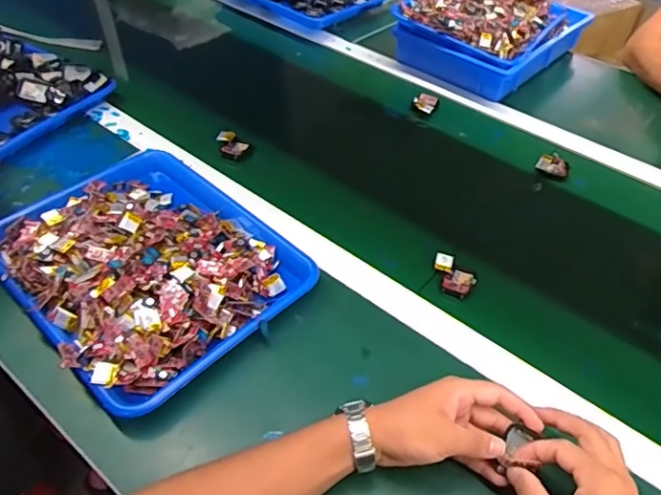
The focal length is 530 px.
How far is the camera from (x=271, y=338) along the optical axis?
1.787 ft

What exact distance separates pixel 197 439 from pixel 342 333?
16.8cm

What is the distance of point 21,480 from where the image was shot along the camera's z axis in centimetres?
77.4

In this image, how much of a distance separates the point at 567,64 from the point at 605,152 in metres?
0.296

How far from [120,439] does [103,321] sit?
0.109 meters

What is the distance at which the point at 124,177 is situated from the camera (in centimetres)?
71.7

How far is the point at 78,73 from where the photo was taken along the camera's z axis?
34.10 inches

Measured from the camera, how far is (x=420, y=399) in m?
0.443

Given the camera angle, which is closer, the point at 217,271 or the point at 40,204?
the point at 217,271

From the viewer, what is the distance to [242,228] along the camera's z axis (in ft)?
2.125

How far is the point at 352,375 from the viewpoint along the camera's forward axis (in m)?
0.528

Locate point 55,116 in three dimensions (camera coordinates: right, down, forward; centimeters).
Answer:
(-39.4, -18.9, 80.1)

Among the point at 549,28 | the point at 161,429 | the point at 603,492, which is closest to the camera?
the point at 603,492

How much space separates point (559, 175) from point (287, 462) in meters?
0.562

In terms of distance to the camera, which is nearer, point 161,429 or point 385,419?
point 385,419

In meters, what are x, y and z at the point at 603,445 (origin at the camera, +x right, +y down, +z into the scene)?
(0.209, 0.152, 0.395)

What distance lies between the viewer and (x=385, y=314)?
1.905 feet

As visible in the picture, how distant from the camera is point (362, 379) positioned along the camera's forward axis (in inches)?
20.76

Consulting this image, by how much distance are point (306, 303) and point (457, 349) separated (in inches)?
18.27

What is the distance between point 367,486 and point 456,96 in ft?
2.251

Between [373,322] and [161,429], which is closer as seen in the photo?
[161,429]

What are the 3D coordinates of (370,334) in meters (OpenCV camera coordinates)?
(0.042, 0.091, 0.555)

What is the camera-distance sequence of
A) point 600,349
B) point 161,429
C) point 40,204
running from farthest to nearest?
1. point 40,204
2. point 600,349
3. point 161,429
